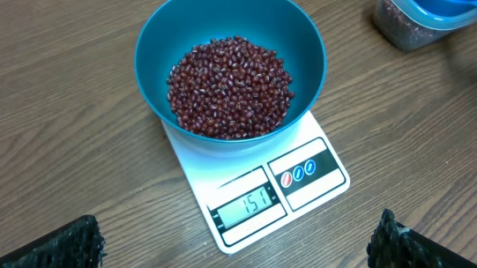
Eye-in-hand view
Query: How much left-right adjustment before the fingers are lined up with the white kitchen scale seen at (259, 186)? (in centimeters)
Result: right by 1.8
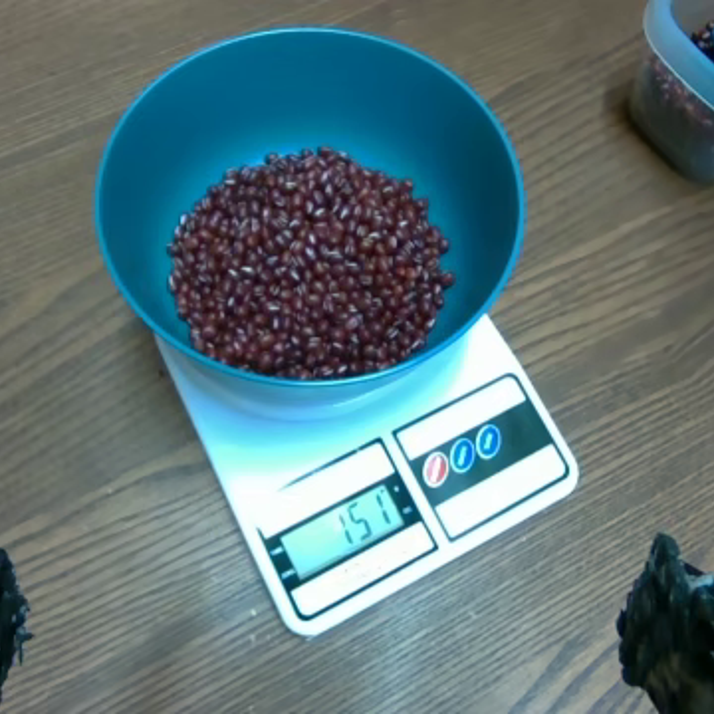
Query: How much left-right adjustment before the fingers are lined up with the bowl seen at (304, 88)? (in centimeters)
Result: left by 1.5
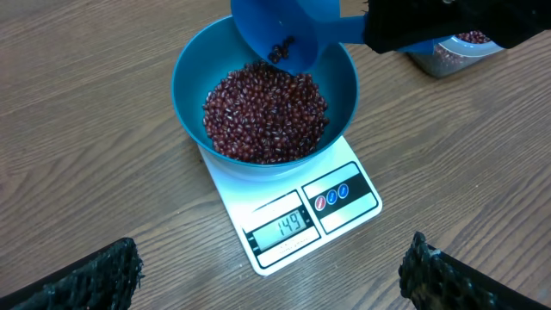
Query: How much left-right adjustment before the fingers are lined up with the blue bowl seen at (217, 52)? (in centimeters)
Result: left by 6.2
